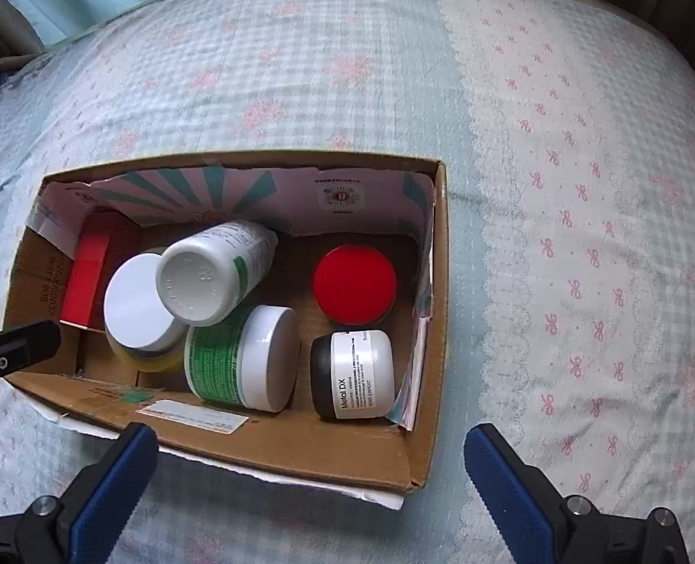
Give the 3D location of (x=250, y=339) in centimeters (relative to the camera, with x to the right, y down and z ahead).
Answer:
(-5.3, 3.1, 19.3)

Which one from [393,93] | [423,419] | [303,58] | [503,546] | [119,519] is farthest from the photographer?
[303,58]

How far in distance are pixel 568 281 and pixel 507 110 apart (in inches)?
6.57

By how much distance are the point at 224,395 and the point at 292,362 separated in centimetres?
4.8

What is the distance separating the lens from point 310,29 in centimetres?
34.8

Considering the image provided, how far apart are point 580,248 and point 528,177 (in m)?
0.07

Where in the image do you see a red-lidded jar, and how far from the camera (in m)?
[354,282], 0.221 m

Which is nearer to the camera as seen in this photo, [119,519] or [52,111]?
[119,519]

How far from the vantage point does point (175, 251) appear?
170mm

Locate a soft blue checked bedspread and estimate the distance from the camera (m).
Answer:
(604,275), 0.245 m

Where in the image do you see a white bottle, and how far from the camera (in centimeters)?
(214,275), 17.3 centimeters

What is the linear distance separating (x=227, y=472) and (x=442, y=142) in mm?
315

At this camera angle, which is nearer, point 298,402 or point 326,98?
point 298,402

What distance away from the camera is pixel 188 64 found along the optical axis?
35.8 cm

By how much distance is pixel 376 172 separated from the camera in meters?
0.19

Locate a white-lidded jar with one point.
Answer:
(140, 305)

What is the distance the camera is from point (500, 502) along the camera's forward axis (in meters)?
0.09

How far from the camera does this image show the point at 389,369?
0.20 meters

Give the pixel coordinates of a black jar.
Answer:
[353,375]

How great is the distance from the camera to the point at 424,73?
1.026 ft

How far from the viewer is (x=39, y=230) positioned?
0.703 feet

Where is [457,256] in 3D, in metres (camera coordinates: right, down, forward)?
(0.082, -0.020, 0.263)

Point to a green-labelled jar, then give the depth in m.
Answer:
(243, 361), 0.190 m
